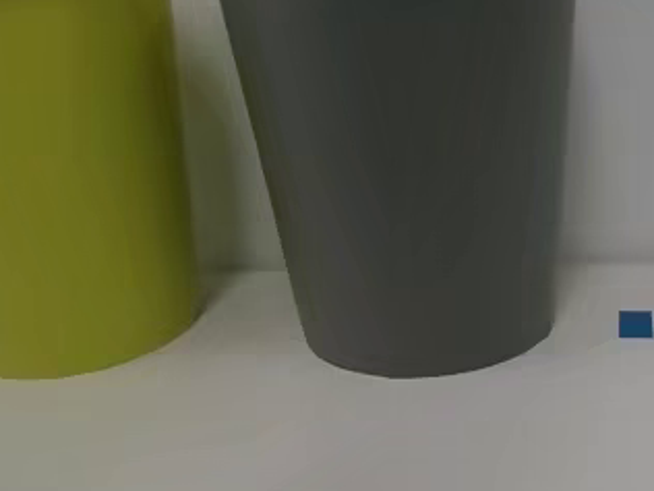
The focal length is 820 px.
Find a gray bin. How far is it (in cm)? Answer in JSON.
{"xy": [408, 129], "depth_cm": 39.1}
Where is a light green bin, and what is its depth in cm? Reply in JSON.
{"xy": [44, 166], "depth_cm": 44.9}
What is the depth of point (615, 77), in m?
0.536
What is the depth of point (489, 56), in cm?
38.1
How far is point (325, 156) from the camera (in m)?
0.410
